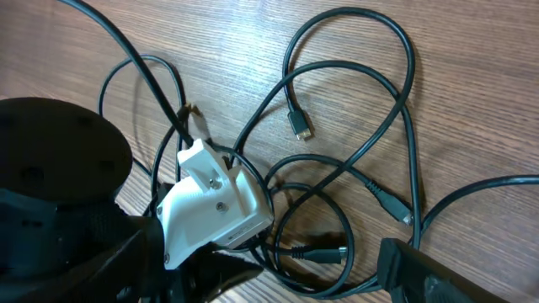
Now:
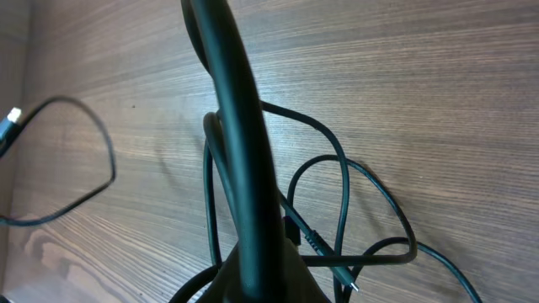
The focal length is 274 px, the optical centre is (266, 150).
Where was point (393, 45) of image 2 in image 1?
out of view
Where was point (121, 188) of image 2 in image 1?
[127, 85]
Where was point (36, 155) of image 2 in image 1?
[11, 21]
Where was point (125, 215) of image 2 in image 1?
[128, 120]
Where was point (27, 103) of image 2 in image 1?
out of view
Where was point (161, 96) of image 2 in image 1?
out of view
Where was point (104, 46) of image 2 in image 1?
out of view
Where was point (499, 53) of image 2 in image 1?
out of view
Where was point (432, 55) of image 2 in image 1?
out of view
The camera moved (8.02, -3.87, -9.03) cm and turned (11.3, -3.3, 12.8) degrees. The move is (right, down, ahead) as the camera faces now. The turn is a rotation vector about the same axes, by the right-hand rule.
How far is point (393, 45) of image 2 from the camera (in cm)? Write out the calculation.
Same point in image 1: out of view, so can't triangulate
Depth by eye ≈ 26.2 cm
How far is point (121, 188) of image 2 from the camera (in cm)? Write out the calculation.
Same point in image 1: (127, 85)
Lens distortion: small
With the camera's turn undone = (127, 85) rotated by (-11.3, 3.3, -12.8) degrees = (144, 170)
Parallax in x = 144 - 121 = 23 px
Pixels from centre = 144 - 266 = -122 px
Depth = (focal length × move right - pixels from centre × move ahead) / parallax = (274 × 8.02 - (-122) × (-9.03)) / 23 = (2197.48 - 1101.66) / 23 = 1095.82 / 23 = 47.6 cm
